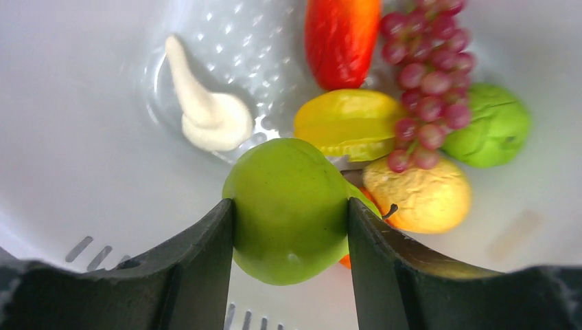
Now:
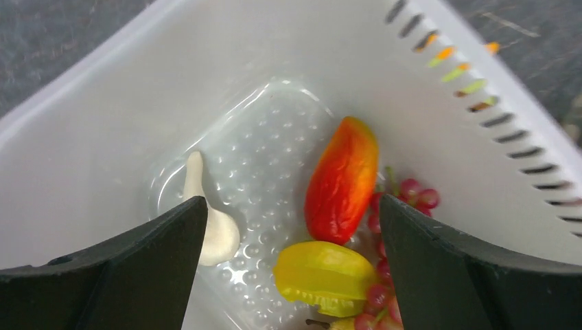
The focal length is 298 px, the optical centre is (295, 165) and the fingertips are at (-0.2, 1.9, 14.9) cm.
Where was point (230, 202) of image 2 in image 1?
[228, 80]
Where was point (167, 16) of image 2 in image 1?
out of view
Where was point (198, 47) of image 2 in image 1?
out of view
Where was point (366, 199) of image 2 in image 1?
[374, 26]
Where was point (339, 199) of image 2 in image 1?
[340, 36]
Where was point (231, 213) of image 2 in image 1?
[233, 91]
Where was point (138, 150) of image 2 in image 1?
[112, 56]
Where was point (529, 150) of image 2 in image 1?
out of view
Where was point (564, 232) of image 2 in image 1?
out of view
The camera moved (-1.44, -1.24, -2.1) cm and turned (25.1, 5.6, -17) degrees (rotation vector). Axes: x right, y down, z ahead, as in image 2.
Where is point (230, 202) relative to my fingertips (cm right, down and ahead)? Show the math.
Same point in image 1: (228, 80)
Lens distortion: small
Corrected for the turn = (228, 80) rotated by (-25.1, -5.6, 17) degrees = (208, 191)
Shift in x = 208 - 230 = -22 px
Pixels from centre = 208 - 295 = -87 px
Depth = (focal length * move right - pixels from centre * move ahead) / shift = (298 * (-1.44) - (-87) * (-2.1)) / (-22) = (-429.12 - 182.7) / (-22) = -611.82 / (-22) = 27.8 cm
Right of the camera = (x - centre x) * depth / focal length = (230 - 295) * 27.8 / 298 = -6.1 cm
Down from the camera = (y - centre y) * depth / focal length = (202 - 165) * 27.8 / 298 = 3.5 cm
Offset = (right, down, depth) - fingertips = (-6.1, 3.5, 27.8) - (-0.2, 1.9, 14.9) = (-5.9, 1.6, 12.9) cm
Would the fingertips close on that exact spot? no
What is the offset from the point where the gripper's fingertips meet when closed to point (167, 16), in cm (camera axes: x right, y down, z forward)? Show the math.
Same point in image 1: out of view, so can't triangulate
Depth: about 15.4 cm
Right of the camera = (x - centre x) * depth / focal length = (167 - 295) * 15.4 / 298 = -6.6 cm
Down from the camera = (y - centre y) * depth / focal length = (16 - 165) * 15.4 / 298 = -7.7 cm
Offset = (right, down, depth) - fingertips = (-6.6, -7.7, 15.4) - (-0.2, 1.9, 14.9) = (-6.4, -9.6, 0.5) cm
Would the fingertips close on that exact spot? no
